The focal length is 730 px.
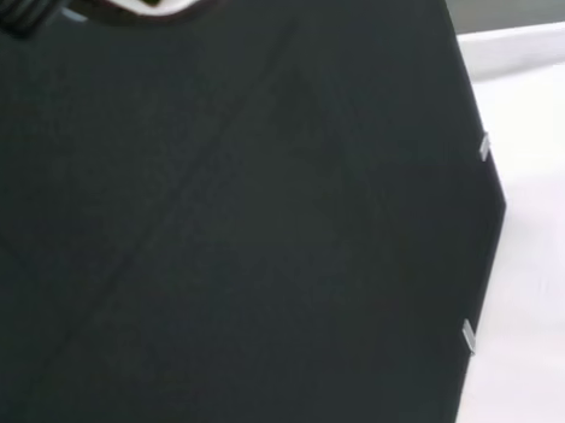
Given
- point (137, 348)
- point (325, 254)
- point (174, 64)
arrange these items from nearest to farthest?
point (137, 348)
point (174, 64)
point (325, 254)

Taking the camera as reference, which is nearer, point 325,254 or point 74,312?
point 74,312

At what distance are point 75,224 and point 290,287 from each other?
0.222m

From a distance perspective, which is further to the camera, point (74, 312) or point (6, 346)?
point (74, 312)

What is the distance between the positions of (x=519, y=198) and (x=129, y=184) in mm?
784

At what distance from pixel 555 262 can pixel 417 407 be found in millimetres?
328

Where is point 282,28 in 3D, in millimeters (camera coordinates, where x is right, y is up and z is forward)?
(0, 144, 577)

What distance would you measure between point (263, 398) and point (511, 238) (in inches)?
24.08

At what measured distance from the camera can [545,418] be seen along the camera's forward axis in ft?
2.680

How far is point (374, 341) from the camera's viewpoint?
682 mm

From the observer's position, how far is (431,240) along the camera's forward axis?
0.829 meters

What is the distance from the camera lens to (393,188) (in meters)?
0.745

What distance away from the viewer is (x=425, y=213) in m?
0.820

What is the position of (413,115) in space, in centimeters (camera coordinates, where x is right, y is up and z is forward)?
(14.3, 10.5, 80.8)

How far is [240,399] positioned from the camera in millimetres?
495

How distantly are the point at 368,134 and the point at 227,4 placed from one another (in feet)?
0.775

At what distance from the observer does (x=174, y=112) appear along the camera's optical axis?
0.454 meters

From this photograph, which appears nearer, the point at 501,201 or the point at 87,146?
the point at 87,146

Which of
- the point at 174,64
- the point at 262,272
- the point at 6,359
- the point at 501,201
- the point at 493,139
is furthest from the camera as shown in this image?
the point at 493,139

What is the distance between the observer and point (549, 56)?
4.149 ft

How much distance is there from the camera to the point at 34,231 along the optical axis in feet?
1.164

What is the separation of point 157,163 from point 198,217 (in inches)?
1.96

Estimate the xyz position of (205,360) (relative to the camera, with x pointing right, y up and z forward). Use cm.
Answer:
(-4.9, -9.4, 46.4)
